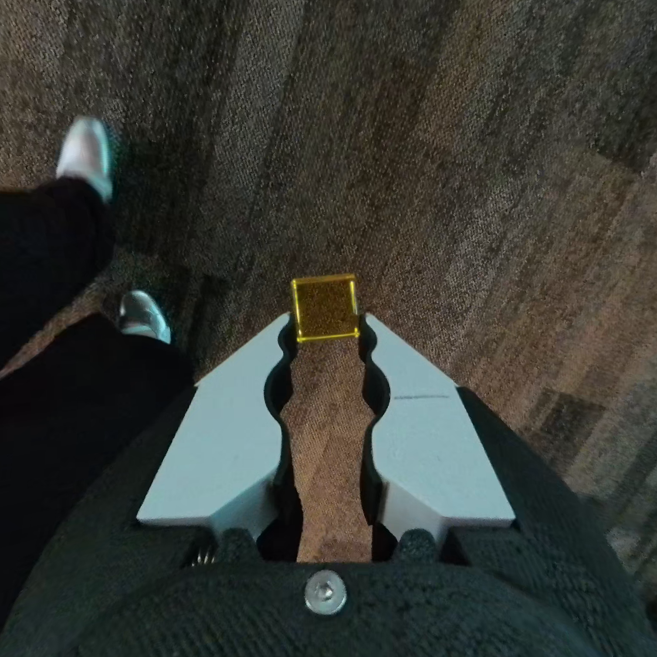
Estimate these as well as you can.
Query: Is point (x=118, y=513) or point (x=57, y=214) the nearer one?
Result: Point (x=118, y=513).
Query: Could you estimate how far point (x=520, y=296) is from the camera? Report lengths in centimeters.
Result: 81.5 centimeters.
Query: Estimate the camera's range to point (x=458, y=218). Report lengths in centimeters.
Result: 75.8 centimeters.
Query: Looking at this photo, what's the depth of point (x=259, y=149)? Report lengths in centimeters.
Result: 69.3 centimeters.
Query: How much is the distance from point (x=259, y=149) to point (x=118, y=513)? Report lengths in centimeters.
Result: 73.8 centimeters.
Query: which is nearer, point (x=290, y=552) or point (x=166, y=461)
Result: Point (x=166, y=461).
